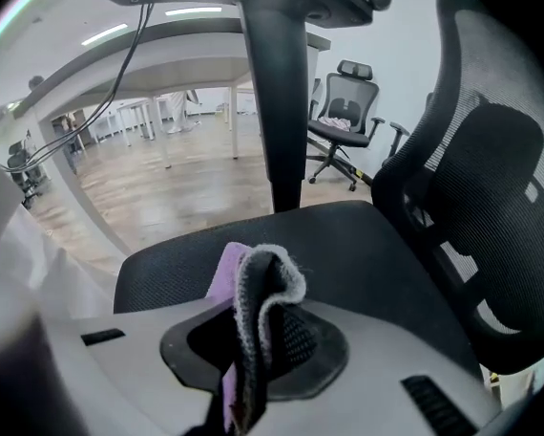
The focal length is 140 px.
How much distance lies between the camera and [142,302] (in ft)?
0.298

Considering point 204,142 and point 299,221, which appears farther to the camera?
point 204,142

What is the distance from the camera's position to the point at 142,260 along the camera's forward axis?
115mm

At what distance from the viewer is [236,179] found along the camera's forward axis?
110.6 cm

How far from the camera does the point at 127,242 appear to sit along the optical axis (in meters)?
0.582

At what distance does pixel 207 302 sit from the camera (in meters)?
0.075

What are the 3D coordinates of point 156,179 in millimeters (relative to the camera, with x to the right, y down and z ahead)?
(-1000, -348, 1025)

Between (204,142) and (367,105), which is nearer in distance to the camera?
(367,105)

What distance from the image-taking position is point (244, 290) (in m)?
0.086

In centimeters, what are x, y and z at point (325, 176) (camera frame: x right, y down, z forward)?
(52.0, -39.9, 132.9)

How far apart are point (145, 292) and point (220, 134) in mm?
2422

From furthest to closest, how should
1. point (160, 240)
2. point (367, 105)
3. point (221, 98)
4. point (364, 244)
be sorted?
point (221, 98) → point (367, 105) → point (160, 240) → point (364, 244)

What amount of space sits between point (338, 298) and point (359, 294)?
0.091 feet

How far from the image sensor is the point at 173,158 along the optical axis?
133.1 cm

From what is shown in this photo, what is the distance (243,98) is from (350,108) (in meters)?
3.391

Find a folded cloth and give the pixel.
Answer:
[261, 285]

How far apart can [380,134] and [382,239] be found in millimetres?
1439

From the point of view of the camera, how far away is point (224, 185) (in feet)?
3.405
